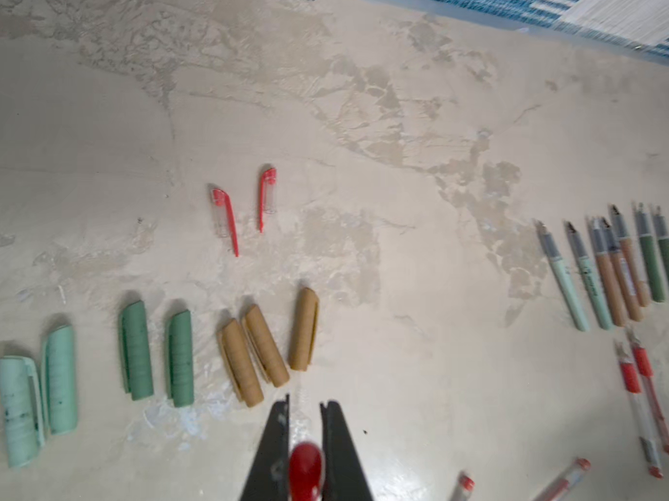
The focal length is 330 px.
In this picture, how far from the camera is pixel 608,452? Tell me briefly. Maybe 38.3 centimetres.
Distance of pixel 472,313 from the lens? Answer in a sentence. It's roughly 33.8 centimetres from the lens.
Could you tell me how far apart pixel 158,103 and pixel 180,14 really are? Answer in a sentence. That's roughly 8.2 centimetres.
